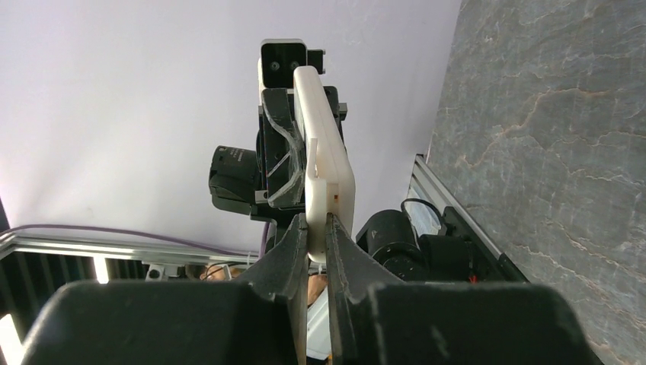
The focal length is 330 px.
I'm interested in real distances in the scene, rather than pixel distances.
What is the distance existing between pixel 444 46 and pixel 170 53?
515 mm

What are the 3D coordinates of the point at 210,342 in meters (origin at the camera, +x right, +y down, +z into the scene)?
(-0.010, 0.015, 0.030)

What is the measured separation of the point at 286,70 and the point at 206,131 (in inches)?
17.04

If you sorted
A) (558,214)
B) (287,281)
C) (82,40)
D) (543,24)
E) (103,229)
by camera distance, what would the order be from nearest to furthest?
(287,281) < (558,214) < (543,24) < (82,40) < (103,229)

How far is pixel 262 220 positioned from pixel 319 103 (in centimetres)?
21.8

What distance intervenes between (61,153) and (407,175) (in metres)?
0.75

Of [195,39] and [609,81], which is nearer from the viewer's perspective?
[609,81]

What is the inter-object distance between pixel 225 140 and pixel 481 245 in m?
0.52

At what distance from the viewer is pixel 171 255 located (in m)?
0.78

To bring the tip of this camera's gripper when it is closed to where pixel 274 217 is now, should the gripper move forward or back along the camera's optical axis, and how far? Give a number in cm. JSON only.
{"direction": "forward", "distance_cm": 21.9}

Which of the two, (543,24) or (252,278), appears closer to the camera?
(252,278)

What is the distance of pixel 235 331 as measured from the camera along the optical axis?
3.1cm

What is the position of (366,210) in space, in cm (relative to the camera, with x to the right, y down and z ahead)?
(10.3, 6.3, 76.1)

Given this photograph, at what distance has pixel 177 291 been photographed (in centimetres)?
3.3

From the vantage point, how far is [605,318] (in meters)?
0.24

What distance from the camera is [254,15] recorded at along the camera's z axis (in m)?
0.59

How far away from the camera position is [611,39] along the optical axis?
25.5 cm

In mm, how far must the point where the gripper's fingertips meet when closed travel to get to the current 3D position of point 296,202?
100

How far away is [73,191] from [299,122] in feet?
2.44

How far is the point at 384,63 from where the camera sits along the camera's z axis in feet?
2.06

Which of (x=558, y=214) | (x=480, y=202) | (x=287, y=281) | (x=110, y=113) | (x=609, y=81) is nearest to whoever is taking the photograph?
(x=287, y=281)

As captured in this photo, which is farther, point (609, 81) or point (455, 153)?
point (455, 153)

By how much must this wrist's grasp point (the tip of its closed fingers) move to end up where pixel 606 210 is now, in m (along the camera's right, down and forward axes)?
(0.217, 0.003, 0.097)

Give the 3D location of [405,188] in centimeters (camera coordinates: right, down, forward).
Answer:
(18.9, 1.3, 73.9)

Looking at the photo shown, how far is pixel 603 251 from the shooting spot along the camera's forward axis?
0.25 metres

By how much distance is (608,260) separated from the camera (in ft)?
0.79

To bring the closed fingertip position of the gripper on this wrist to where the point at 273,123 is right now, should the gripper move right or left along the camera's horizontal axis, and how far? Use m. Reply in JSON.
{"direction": "left", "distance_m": 0.034}
